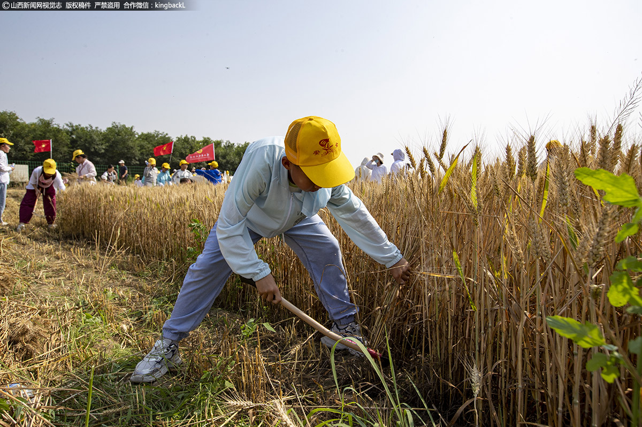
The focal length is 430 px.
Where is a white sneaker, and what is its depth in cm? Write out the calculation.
Location: (157, 361)
Endpoints: (132, 382), (177, 344)
Size in pixels = √((177 - 132)² + (382 - 344)²) = 59 px
Real size ≈ 18.6 cm
Depth = focal length × real size / size in pixels = 430 × 18.6 / 59 = 135.6 cm
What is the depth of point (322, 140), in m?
1.144
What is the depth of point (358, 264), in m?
1.630
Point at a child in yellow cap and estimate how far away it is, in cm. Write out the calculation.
Location: (292, 214)
Endpoints: (134, 382), (350, 164)
Size in pixels = √((350 - 134)² + (382 - 164)²) = 307 px
Real size ≈ 97.2 cm
Depth = focal length × real size / size in pixels = 430 × 97.2 / 307 = 136.1 cm
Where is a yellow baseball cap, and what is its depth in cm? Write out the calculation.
Location: (318, 151)
Endpoints: (295, 120), (342, 183)
Size in pixels = √((342 - 295)² + (183 - 120)²) = 79 px
Real size ≈ 21.1 cm
Depth = focal length × real size / size in pixels = 430 × 21.1 / 79 = 114.8 cm
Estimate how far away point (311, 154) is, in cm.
114.8
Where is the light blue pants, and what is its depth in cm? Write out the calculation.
Location: (218, 273)
Endpoints: (177, 298), (339, 261)
Size in pixels = √((339 - 177)² + (298 - 261)²) = 166 px
Real size ≈ 57.4 cm
Depth = focal length × real size / size in pixels = 430 × 57.4 / 166 = 148.7 cm
